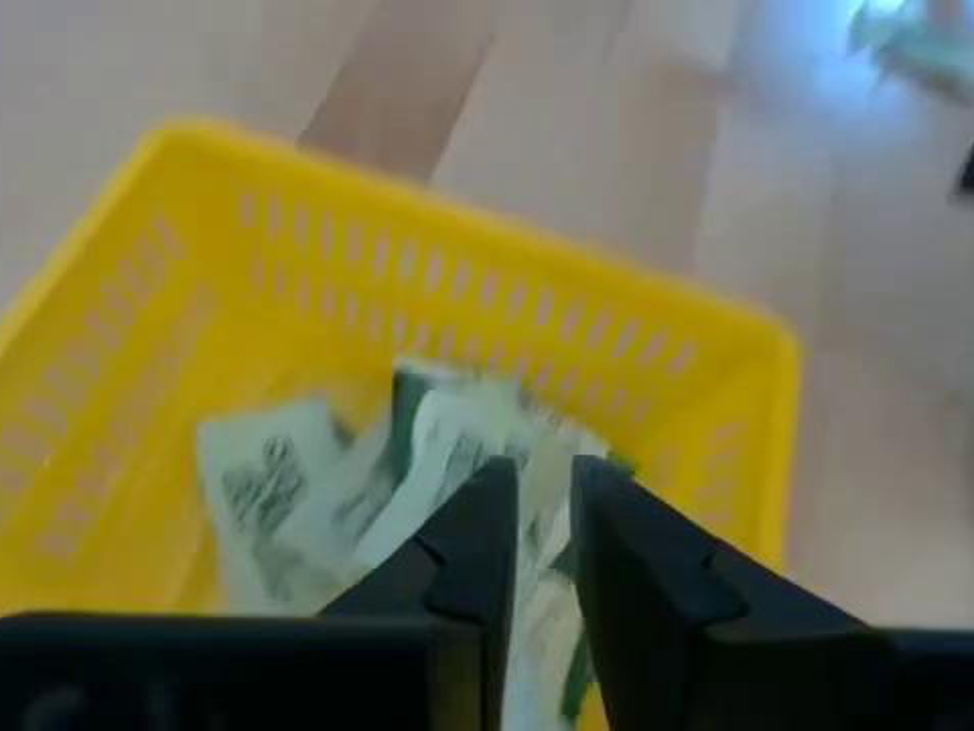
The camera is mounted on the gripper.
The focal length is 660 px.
How do I reposition the tool tip sideways and up or down so it's aimed at the yellow bin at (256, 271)? I need it in cm. Round it. Reply in plain English.
Answer:
Lining up the fingers on the yellow bin means moving them 7 cm to the left and 2 cm up.
What's the forward offset of the yellow bin from the fingertips along the tool axis? I need it in cm. Round it. Reply in plain English.
Answer:
In the gripper's forward direction, the gap from the tips to the yellow bin measures 8 cm.
